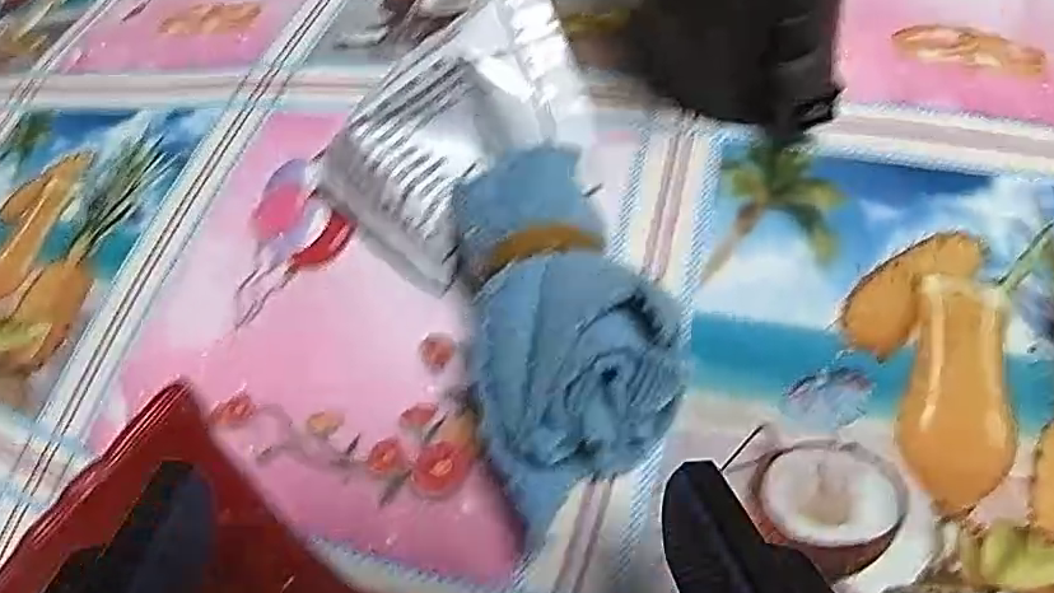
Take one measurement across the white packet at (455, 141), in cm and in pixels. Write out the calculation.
Real span ~ 7.5 cm
Endpoints: (364, 232), (563, 35)
Span in pixels = sqrt((563 - 364)**2 + (232 - 35)**2) = 280 px
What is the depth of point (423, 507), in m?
0.163
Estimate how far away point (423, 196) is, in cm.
19.8
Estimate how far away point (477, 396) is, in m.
0.175
